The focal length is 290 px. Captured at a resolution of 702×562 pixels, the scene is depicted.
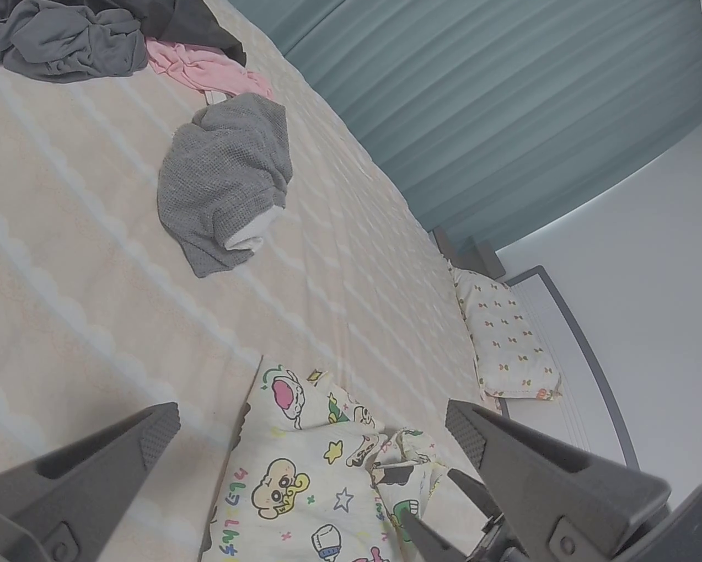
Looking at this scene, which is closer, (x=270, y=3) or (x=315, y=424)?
(x=315, y=424)

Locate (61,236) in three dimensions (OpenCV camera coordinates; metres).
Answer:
(-0.212, -0.031, 0.145)

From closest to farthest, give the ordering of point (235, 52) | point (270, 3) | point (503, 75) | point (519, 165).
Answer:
point (235, 52) → point (270, 3) → point (503, 75) → point (519, 165)

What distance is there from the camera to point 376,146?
144.5cm

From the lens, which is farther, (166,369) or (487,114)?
(487,114)

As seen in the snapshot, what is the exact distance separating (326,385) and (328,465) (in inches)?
4.12

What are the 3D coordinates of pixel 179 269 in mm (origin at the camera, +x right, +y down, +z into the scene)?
(-155, -9, 230)

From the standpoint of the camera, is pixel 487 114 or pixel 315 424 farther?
pixel 487 114

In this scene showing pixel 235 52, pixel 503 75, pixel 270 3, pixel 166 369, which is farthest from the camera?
pixel 503 75

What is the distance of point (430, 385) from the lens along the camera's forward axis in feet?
1.92

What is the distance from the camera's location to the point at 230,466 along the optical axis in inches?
6.84

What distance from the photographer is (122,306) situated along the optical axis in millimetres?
172

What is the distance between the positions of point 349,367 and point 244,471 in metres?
0.22

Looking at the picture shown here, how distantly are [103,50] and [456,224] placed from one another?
72.46 inches

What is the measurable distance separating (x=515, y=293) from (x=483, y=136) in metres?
0.86

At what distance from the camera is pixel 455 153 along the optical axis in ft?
4.74

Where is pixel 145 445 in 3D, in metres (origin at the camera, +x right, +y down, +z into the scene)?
(-0.059, 0.051, 0.065)

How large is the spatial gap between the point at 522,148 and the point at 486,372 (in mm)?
1204

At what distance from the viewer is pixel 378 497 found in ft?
0.82

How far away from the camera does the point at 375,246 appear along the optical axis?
2.237ft

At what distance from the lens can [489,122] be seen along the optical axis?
130.8 cm

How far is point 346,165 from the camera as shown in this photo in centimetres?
83.2

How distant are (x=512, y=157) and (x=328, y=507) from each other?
1759mm
